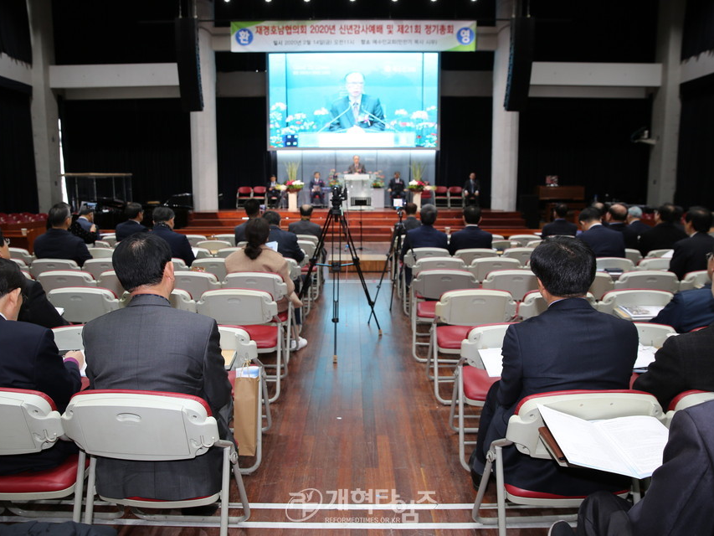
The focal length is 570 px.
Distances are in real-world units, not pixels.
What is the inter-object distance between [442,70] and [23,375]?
51.3ft

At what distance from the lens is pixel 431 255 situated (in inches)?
231

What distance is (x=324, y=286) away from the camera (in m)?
8.08

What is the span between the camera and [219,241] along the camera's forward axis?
279 inches

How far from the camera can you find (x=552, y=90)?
15412mm

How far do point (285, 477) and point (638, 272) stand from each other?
312 centimetres

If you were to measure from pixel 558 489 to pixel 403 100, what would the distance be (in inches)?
530

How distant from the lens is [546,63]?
47.5 ft

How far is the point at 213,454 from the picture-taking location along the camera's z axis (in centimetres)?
210

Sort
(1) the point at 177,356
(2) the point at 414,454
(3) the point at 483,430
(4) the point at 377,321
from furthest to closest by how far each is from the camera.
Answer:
(4) the point at 377,321 → (2) the point at 414,454 → (3) the point at 483,430 → (1) the point at 177,356

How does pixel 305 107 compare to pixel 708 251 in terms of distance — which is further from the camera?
pixel 305 107

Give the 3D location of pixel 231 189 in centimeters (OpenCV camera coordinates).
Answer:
(-379, -236, 1707)

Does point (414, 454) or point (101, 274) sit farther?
point (101, 274)

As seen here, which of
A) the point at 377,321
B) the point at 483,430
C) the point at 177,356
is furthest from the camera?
the point at 377,321

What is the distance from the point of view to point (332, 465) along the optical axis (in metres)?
3.04

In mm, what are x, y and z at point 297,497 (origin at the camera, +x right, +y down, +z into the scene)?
(-287, 1103, 2735)

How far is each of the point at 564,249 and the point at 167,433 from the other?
157 cm

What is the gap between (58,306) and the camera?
376 cm

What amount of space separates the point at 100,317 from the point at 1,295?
17.8 inches

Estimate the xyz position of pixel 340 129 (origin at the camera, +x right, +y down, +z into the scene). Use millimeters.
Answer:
(-433, -3561, 14605)

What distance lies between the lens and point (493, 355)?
261 centimetres

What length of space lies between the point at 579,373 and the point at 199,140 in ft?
43.5

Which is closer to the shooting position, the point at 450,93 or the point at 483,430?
the point at 483,430
